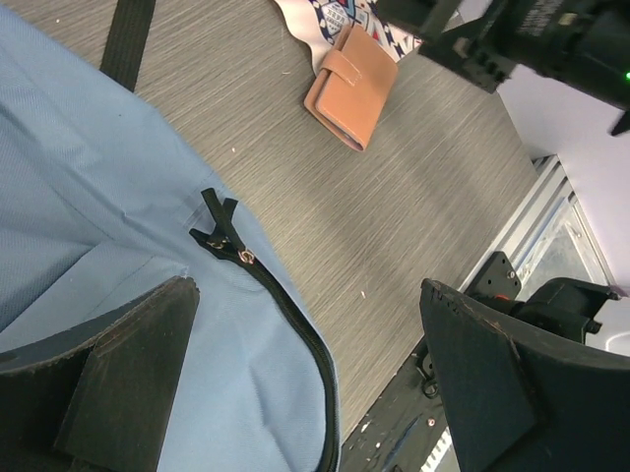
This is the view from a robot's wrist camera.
the bag at x=114, y=210 distance to camera = 9 inches
the tan wallet span across = 3 inches
deeper object, the tan wallet vs the dark zipper = The tan wallet
